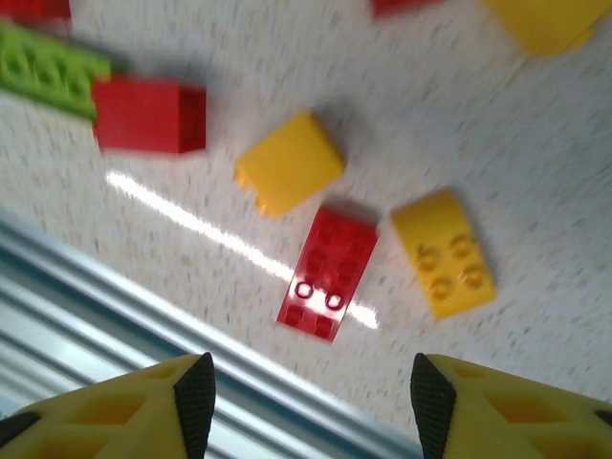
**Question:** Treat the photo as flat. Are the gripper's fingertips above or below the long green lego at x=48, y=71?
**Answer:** Below.

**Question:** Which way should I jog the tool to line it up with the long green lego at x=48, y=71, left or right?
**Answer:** Left.

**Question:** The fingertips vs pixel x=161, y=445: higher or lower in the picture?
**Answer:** Higher.

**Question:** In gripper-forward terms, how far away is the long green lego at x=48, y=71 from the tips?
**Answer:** 12.8 cm.

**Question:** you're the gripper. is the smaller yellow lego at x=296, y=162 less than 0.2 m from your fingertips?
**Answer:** Yep.

